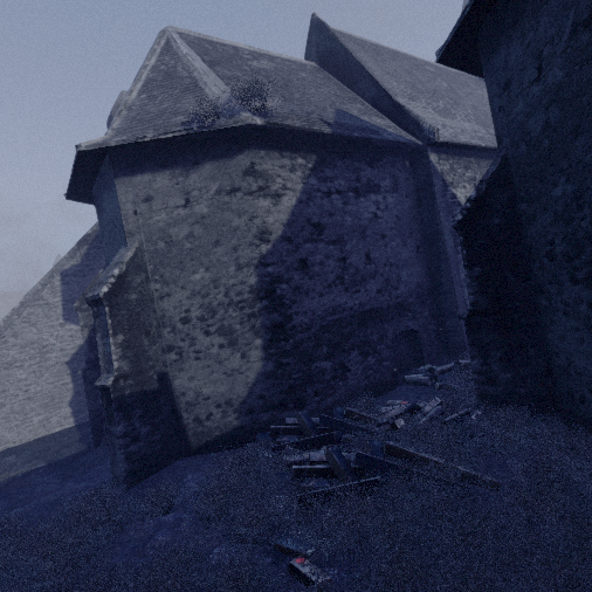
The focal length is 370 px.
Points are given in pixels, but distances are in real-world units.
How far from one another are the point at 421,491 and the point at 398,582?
5.15 feet

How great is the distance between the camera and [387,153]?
11255mm

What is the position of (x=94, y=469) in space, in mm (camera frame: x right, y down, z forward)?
(-4884, 4193, 9376)

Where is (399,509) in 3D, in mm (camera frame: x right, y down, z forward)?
(1318, 2694, 4811)

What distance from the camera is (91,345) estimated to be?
1091 cm

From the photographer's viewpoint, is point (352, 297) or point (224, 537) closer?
point (224, 537)

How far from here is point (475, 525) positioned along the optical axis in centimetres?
450

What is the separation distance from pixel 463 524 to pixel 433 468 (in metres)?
1.27

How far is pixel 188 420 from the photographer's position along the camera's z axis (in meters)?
8.90

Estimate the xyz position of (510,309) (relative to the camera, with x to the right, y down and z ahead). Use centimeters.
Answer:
(399, 24, 686)

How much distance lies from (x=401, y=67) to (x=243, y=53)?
24.5ft

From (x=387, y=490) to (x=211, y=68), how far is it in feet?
34.0

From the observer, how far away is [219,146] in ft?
27.8

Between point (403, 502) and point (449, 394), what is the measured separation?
3.73 m

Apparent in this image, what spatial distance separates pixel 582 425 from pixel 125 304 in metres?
8.88

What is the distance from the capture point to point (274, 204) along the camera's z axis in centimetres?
868

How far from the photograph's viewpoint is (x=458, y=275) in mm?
11736

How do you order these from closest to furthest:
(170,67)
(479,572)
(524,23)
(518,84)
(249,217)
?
(479,572) < (524,23) < (518,84) < (249,217) < (170,67)

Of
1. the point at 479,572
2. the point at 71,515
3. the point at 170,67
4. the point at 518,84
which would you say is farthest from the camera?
the point at 170,67

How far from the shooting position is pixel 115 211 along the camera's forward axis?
920 centimetres

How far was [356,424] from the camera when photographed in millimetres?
8046

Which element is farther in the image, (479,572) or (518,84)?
(518,84)

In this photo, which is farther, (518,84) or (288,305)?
(288,305)
